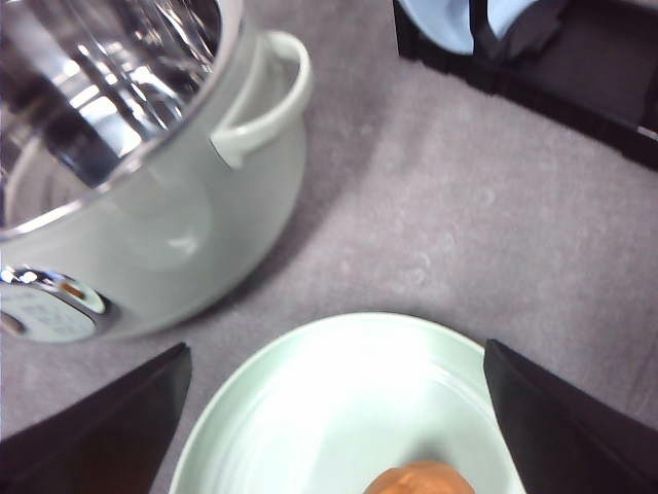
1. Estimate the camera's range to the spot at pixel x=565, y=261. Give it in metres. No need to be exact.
Somewhere near 0.28 m.
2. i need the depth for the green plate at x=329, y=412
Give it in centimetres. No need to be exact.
Estimated at 26 cm.
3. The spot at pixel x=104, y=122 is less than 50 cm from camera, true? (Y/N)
Y
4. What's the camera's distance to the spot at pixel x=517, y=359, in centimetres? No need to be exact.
Approximately 11 cm.
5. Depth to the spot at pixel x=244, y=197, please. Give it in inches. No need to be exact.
The camera is 10 in from the spot at pixel x=244, y=197.
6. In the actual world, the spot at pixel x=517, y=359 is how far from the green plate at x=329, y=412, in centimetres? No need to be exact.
Straight line: 17 cm.
